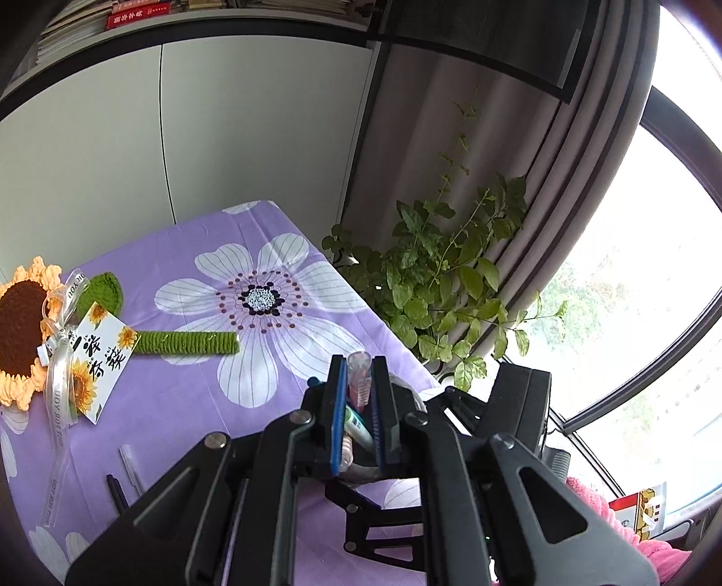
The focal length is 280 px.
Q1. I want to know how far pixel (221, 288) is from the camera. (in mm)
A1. 307mm

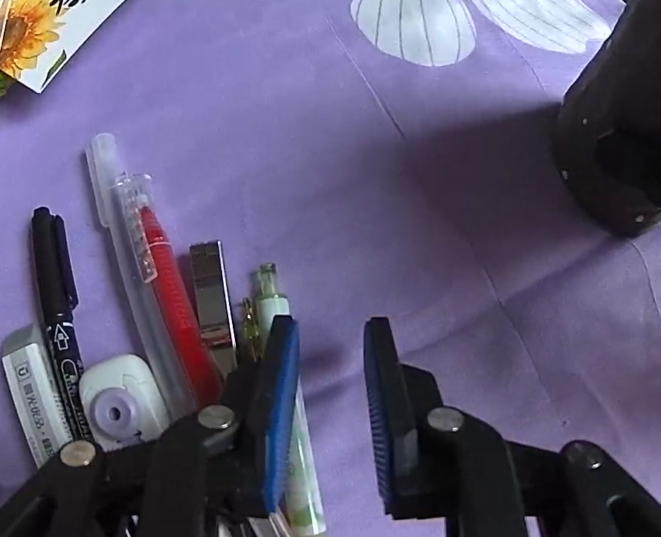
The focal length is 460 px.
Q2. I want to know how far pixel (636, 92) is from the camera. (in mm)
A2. 111mm

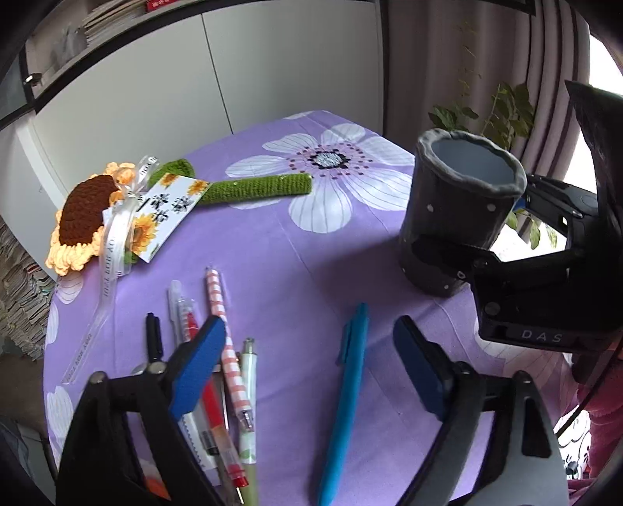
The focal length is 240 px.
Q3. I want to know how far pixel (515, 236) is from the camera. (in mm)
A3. 183mm

